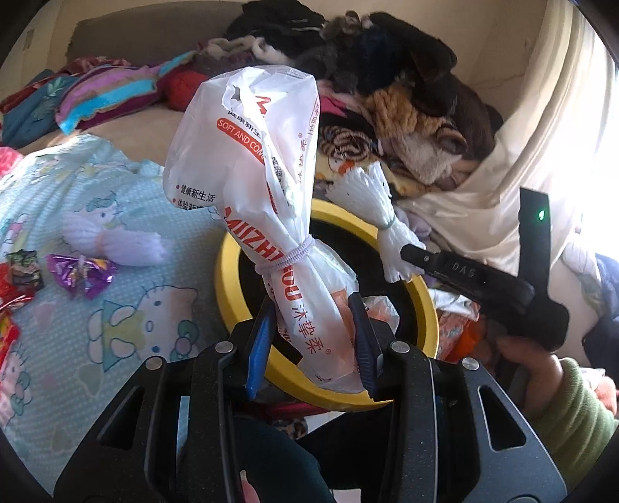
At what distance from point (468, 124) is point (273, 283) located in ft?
3.294

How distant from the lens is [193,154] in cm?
8.4

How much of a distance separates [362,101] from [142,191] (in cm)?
76.1

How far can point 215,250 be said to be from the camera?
0.273 meters

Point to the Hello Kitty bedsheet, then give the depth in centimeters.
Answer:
(127, 321), 15.9 centimeters

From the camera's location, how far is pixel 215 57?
0.619 meters

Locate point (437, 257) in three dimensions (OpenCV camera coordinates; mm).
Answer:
(105, 9, 175)

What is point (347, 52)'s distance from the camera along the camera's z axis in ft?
2.238

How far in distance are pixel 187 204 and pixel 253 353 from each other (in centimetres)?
6.7

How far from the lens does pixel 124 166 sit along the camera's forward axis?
0.317 m

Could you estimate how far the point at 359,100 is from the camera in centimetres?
72.2

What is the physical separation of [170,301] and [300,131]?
0.193m

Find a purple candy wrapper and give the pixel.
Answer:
(80,271)

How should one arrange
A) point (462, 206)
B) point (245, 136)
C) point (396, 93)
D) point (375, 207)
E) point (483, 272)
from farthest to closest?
point (462, 206), point (396, 93), point (375, 207), point (483, 272), point (245, 136)

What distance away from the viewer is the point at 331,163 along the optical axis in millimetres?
819

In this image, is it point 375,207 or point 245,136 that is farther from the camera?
point 375,207

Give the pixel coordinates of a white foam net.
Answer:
[112, 239]

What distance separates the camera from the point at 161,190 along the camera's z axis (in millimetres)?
282

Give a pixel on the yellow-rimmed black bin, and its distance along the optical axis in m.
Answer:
[232,286], 0.181 m

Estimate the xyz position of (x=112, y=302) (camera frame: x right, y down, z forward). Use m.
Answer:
(-0.185, 0.053, 0.162)

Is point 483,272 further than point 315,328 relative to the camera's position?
Yes
